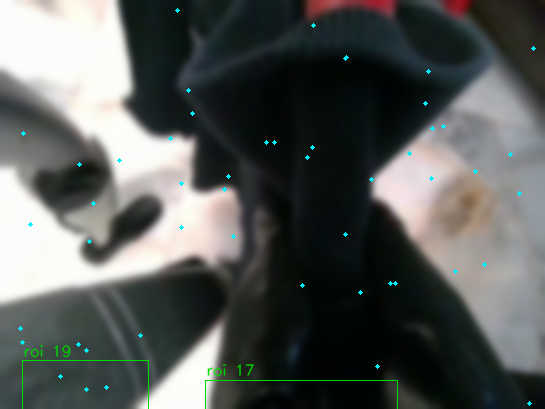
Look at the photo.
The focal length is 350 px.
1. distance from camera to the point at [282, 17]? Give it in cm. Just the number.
6.1
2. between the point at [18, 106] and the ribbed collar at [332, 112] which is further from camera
point at [18, 106]
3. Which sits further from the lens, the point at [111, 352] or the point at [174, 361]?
point at [174, 361]
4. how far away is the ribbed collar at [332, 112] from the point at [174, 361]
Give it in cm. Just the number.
21.4
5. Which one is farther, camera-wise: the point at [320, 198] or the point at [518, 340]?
point at [518, 340]
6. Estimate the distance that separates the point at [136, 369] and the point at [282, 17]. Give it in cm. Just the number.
19.1
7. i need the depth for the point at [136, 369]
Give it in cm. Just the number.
18.4
